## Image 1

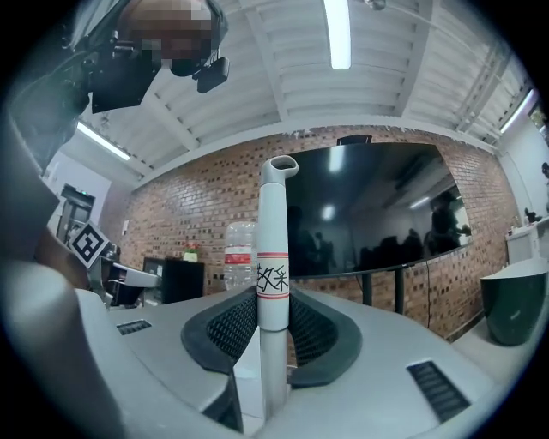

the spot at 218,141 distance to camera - 1.668m
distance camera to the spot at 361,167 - 0.606m
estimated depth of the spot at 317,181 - 0.655m
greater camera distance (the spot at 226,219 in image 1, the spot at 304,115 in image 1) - the spot at 304,115 in image 1
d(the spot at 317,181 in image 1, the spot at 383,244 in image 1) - 0.450m
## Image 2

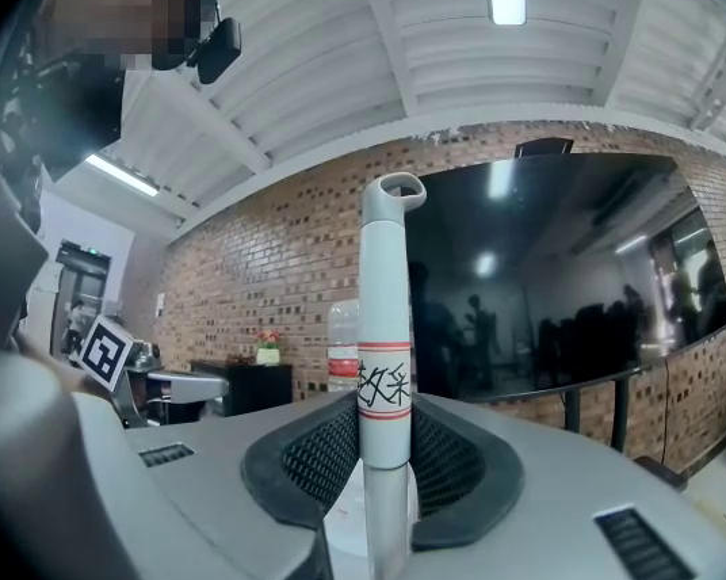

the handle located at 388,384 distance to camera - 0.073m
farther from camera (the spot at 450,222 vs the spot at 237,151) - the spot at 237,151
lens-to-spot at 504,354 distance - 0.430m
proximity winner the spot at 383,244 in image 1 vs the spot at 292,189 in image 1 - the spot at 383,244 in image 1
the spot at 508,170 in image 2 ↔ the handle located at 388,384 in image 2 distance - 0.754m
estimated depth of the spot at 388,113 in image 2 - 1.398m
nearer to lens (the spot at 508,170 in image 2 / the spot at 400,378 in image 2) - the spot at 400,378 in image 2
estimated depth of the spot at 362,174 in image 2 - 1.266m
